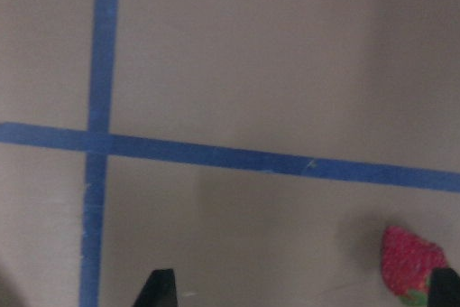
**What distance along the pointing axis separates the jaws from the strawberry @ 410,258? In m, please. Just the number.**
0.035

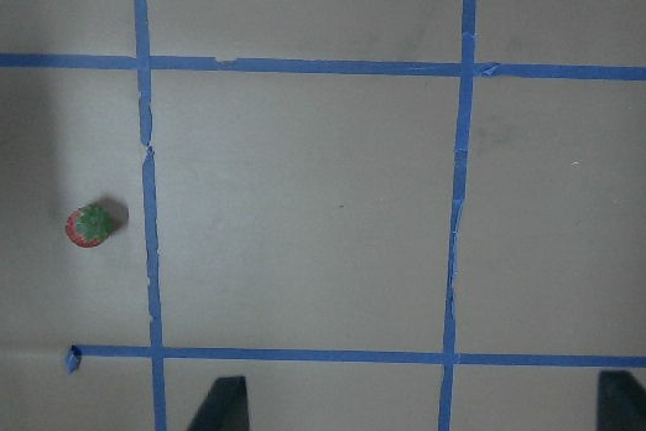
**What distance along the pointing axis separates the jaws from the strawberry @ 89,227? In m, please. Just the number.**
0.267

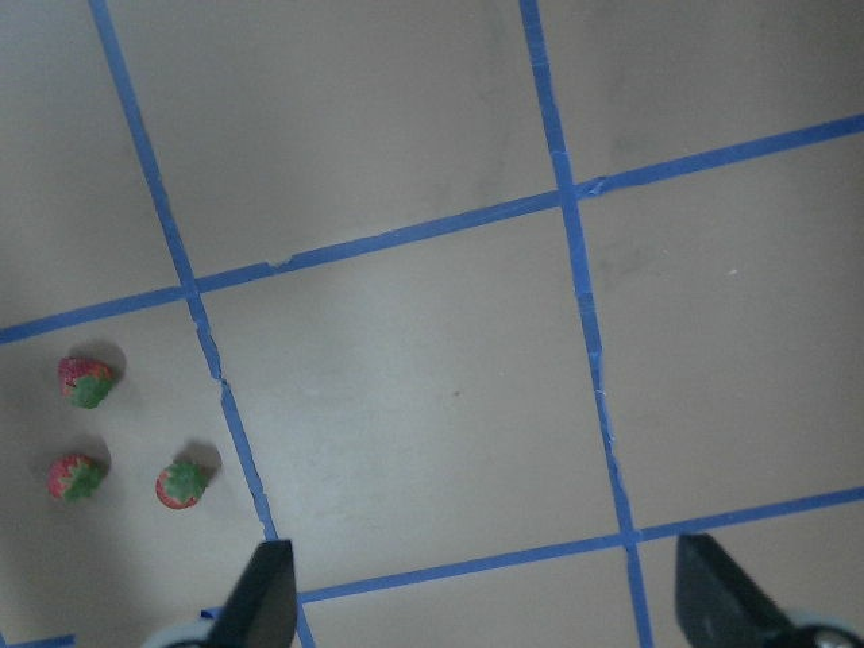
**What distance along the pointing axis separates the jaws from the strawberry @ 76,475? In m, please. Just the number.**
0.246

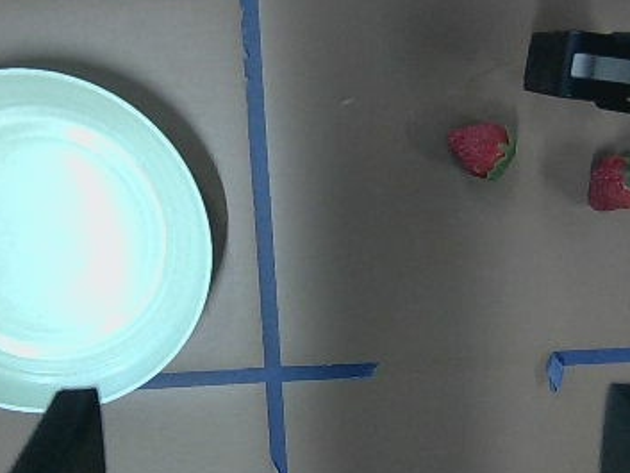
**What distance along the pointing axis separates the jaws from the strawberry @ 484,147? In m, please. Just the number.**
0.292

